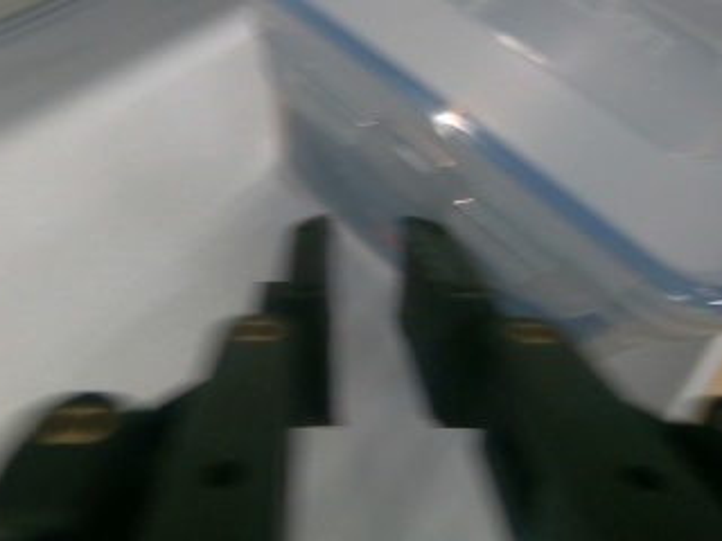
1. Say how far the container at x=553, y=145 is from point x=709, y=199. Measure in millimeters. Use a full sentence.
The real-world distance between the container at x=553, y=145 and point x=709, y=199 is approximately 58 mm.
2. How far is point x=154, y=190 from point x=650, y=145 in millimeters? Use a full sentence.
As the crow flies, point x=154, y=190 to point x=650, y=145 is 180 mm.
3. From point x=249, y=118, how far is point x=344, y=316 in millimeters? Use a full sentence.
Measured point to point, point x=249, y=118 and point x=344, y=316 are 81 mm apart.
